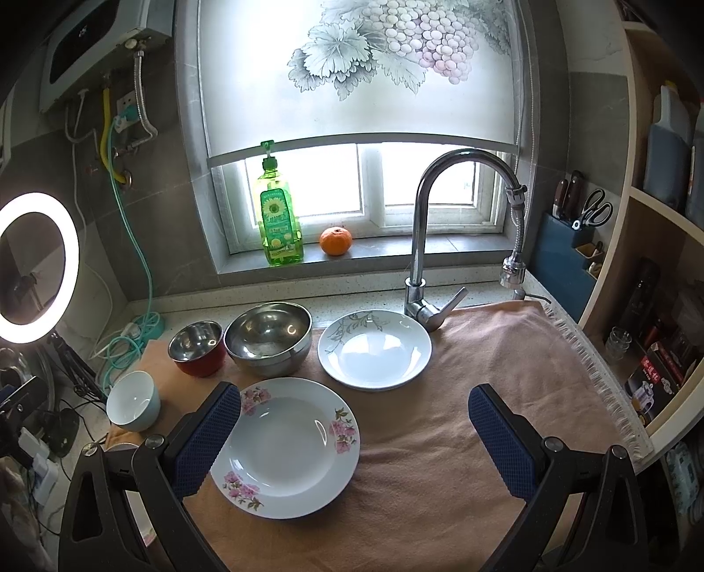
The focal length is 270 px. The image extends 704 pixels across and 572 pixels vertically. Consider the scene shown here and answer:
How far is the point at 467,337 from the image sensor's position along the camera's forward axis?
45.1 cm

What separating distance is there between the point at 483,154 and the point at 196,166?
0.564m

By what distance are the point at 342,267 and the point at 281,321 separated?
229 mm

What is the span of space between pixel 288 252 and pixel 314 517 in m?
0.511

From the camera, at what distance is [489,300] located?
0.595m

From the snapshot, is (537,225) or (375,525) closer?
(375,525)

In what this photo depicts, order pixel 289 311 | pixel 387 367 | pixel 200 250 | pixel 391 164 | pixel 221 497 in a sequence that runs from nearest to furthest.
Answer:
pixel 221 497, pixel 387 367, pixel 289 311, pixel 200 250, pixel 391 164

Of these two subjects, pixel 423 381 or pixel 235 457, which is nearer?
pixel 235 457

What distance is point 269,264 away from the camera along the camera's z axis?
61.9 cm

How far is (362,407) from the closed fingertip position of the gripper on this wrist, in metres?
0.257

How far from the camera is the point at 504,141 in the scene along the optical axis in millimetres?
518

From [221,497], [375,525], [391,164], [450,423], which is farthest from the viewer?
[391,164]

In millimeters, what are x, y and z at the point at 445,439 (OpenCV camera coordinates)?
(120, 176, 311)

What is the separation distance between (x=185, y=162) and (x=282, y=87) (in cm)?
25.8

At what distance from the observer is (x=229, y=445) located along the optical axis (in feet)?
0.968

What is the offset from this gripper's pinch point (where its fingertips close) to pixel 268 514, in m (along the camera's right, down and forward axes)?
(-0.094, 0.193, 0.093)

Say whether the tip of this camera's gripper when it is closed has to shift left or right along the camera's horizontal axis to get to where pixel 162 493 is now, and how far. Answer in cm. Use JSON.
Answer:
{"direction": "left", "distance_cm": 5.0}

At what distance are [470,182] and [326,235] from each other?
0.469m

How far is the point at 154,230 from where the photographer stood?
51.0 centimetres

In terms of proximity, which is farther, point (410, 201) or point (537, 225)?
point (410, 201)

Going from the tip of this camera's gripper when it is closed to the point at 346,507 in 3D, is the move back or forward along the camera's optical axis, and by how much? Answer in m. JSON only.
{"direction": "forward", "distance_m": 0.120}

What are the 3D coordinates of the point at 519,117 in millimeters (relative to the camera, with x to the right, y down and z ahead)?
(417, -472, 464)

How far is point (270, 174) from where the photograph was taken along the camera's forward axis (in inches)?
19.38

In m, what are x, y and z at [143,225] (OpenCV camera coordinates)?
(-0.514, -0.194, 0.496)

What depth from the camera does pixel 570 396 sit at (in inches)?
12.73

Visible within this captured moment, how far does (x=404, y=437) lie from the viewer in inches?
12.61

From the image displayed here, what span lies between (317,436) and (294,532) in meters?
0.132
